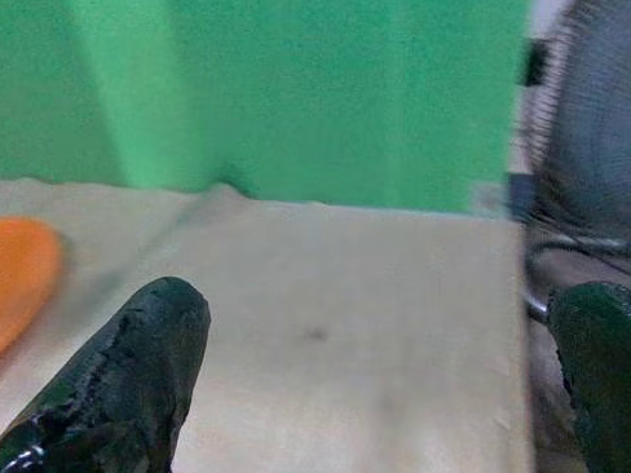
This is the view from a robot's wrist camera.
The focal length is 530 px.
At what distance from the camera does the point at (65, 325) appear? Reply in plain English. The point at (65, 325) has a depth from the camera of 343 mm.
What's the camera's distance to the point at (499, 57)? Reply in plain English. The scene depth at the point at (499, 57) is 350 mm.
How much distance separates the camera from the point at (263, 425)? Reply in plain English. The point at (263, 425) is at a depth of 261 mm.
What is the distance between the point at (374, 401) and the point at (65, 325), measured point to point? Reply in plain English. The real-world distance between the point at (374, 401) and the point at (65, 325) is approximately 208 mm.
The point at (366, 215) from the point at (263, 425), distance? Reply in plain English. The distance of the point at (366, 215) from the point at (263, 425) is about 210 mm.
